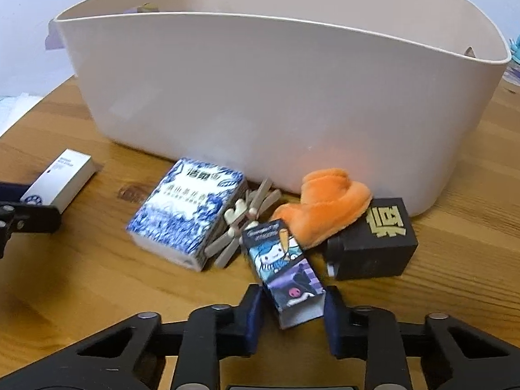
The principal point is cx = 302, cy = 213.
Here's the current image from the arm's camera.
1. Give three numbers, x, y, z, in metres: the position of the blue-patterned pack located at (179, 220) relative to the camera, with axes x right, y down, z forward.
(-0.063, 0.002, 0.174)
